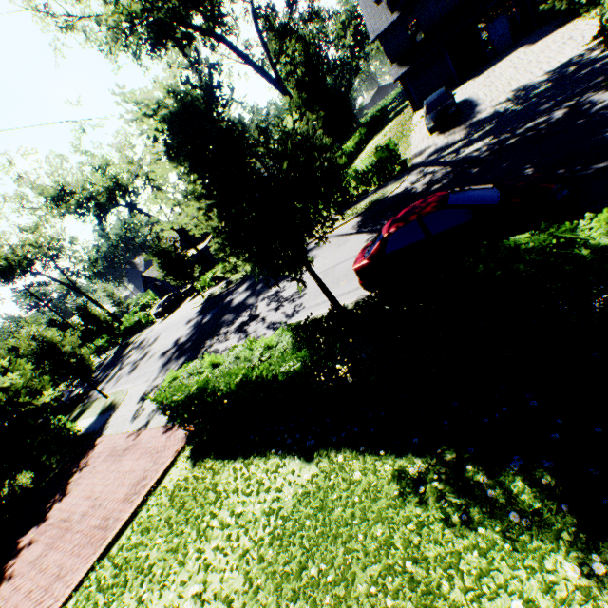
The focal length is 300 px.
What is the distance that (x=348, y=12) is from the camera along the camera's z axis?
202 feet

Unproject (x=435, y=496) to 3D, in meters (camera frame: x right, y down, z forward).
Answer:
(1.57, 2.30, 3.63)

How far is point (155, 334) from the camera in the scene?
28.8m

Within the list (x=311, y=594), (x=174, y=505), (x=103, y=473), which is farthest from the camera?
(x=103, y=473)

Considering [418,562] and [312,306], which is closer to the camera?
[418,562]

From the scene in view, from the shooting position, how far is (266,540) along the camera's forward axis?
182 inches

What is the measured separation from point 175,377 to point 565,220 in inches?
399

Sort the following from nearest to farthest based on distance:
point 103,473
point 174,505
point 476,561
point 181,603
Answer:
point 476,561 → point 181,603 → point 174,505 → point 103,473

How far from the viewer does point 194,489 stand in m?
6.72

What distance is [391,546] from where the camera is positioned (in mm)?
3561

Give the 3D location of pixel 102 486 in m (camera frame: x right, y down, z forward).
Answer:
(-6.53, 5.92, 9.84)

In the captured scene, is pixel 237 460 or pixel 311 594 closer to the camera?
pixel 311 594

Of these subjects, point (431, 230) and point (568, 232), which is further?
point (431, 230)

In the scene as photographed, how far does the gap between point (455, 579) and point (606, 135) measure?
1086 centimetres

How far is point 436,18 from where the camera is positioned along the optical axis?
2419cm

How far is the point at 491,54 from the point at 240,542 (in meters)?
38.6

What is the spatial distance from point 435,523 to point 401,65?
33077mm

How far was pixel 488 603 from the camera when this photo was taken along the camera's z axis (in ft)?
8.73

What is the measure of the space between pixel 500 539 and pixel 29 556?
12276 mm

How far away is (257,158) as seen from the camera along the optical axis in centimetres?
754

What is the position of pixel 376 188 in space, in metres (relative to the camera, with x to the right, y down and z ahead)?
(4.51, -7.17, 18.88)

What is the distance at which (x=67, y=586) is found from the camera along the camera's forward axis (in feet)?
21.3

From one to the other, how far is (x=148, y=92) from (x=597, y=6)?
26.0 metres
